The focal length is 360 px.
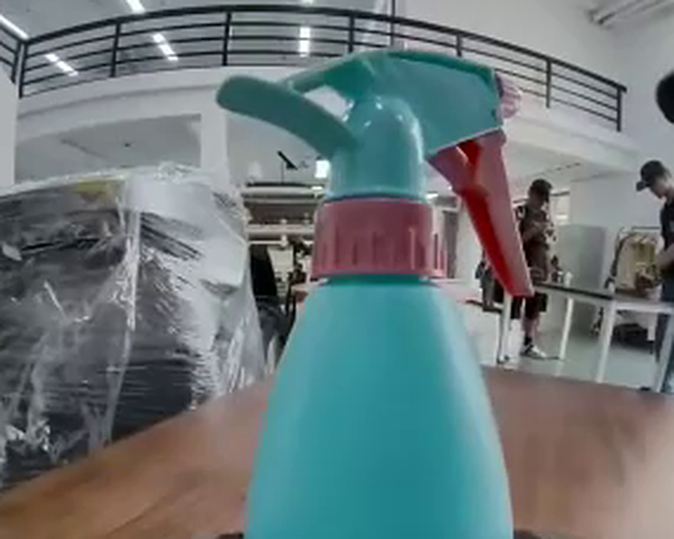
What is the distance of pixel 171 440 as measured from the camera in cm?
29.7

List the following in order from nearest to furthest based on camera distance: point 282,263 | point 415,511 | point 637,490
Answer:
point 415,511
point 637,490
point 282,263

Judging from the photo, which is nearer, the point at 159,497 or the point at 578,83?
the point at 159,497

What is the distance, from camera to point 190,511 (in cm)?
20.0

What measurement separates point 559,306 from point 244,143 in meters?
3.910

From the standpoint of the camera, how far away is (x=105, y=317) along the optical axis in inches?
14.65

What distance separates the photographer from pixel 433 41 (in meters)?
3.729

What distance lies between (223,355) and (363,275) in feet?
1.879

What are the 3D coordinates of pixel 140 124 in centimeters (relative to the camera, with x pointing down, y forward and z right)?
(-158.7, 361.5, -203.8)

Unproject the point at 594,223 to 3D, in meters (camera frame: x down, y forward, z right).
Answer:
(-0.836, 4.467, 3.620)

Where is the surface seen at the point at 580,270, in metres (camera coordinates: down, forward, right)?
(-0.131, 4.383, 3.357)

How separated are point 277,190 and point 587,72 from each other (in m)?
4.131

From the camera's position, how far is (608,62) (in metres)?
3.856

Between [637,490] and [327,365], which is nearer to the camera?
[327,365]

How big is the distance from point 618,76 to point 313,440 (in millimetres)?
5926

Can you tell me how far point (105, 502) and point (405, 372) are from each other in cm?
27.2

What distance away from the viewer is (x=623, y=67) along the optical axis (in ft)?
12.645

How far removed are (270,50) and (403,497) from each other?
4.393 m

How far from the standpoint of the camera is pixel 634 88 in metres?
3.760

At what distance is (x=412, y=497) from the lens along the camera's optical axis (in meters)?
0.051

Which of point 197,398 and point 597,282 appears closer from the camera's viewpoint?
point 197,398

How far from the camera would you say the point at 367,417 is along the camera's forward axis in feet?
0.189

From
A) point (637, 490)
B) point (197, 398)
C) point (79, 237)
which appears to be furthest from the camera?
point (197, 398)
